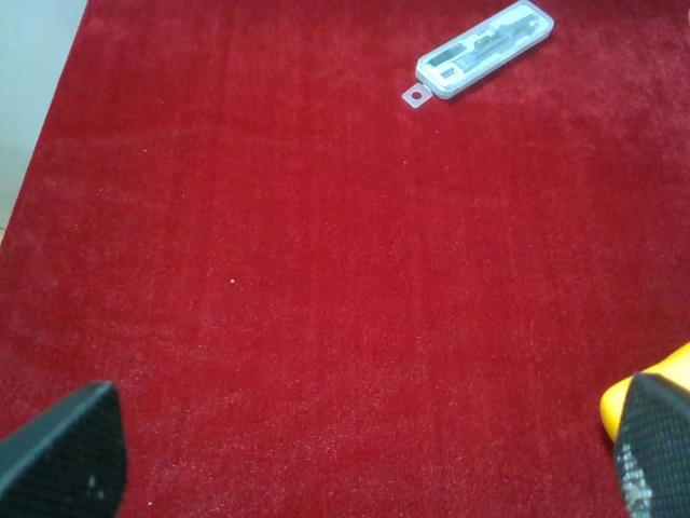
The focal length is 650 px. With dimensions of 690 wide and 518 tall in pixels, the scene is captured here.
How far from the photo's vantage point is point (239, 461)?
33.9 centimetres

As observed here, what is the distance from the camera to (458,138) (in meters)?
0.484

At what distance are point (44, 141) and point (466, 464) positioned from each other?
335mm

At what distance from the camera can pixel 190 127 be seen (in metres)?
0.459

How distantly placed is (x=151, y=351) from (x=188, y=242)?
0.076 meters

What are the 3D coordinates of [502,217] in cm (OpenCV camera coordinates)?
(10.4, -3.1, 44.8)

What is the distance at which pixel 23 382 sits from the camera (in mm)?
347

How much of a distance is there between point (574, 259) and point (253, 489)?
0.824ft

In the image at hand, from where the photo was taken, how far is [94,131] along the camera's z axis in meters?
0.446

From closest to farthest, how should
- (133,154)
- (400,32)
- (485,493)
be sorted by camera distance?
(485,493) < (133,154) < (400,32)

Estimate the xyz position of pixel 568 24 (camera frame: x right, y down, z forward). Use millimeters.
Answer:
(188, -205, 570)

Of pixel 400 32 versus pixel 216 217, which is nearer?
pixel 216 217

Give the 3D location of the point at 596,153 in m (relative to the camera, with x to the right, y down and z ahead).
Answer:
(0.183, -0.080, 0.489)

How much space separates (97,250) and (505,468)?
0.873 ft

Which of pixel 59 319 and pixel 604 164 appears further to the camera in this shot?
pixel 604 164

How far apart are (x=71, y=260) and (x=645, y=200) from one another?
1.265 ft

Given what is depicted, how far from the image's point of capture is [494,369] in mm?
385

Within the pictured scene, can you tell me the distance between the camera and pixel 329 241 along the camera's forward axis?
0.421m

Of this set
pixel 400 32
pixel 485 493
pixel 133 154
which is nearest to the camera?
pixel 485 493

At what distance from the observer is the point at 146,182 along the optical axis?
42.8 cm

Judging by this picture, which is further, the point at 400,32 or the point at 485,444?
the point at 400,32

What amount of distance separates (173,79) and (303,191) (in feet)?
0.451

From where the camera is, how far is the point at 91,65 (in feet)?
1.577
